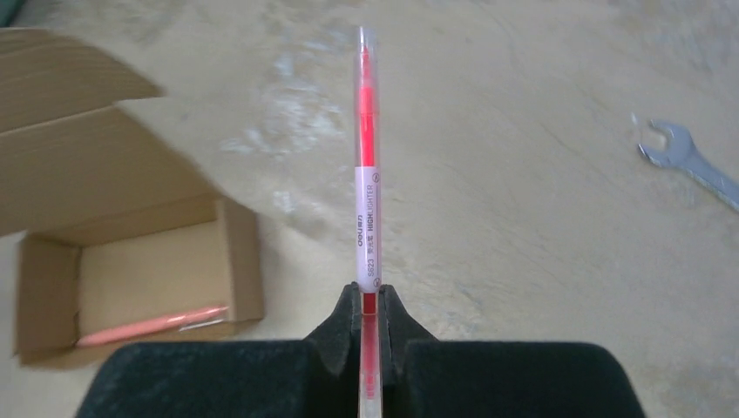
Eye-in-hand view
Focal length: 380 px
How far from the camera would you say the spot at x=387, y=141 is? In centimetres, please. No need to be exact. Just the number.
32
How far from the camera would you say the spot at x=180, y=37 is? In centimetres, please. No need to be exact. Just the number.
38
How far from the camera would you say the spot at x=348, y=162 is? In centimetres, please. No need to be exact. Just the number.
32
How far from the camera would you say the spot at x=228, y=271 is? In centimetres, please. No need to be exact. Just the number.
28
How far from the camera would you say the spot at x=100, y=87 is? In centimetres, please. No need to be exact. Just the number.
19
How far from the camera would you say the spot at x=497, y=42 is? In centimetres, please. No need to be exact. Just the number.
32
